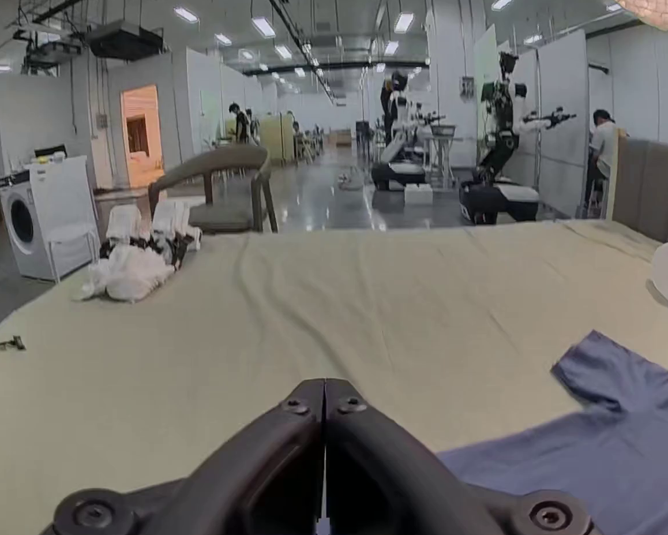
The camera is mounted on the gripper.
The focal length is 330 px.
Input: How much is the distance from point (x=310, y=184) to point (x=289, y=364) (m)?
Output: Around 4.76 metres.
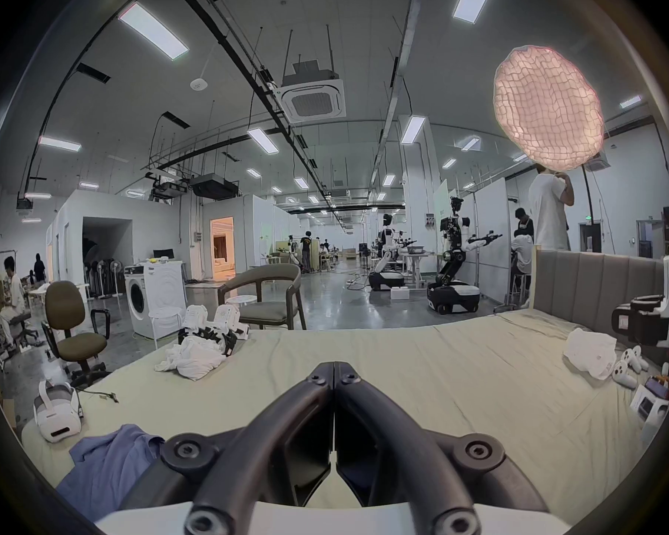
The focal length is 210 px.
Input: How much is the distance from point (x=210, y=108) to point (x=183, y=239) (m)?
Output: Around 4.50 metres.
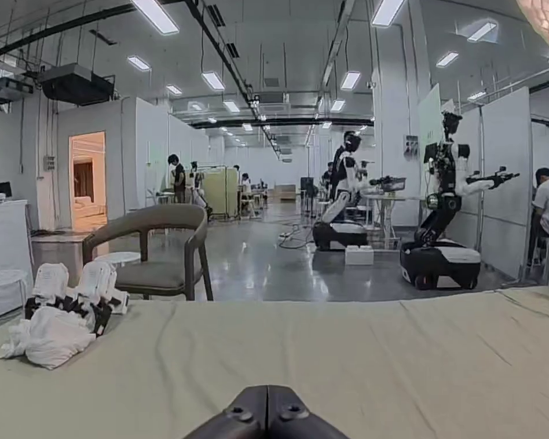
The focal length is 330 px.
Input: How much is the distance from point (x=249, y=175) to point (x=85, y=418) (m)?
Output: Around 7.71 metres.
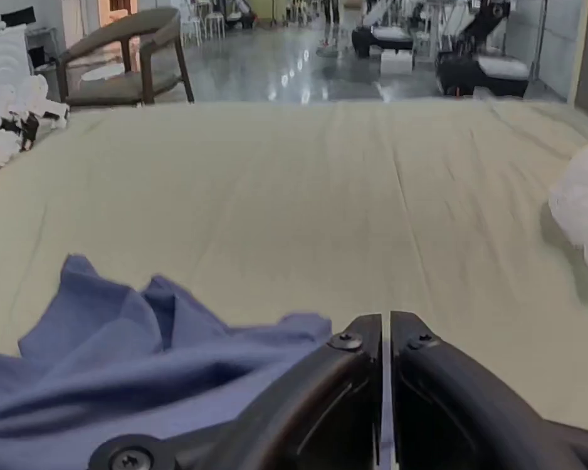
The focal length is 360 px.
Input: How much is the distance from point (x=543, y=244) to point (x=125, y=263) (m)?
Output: Around 0.55 metres.
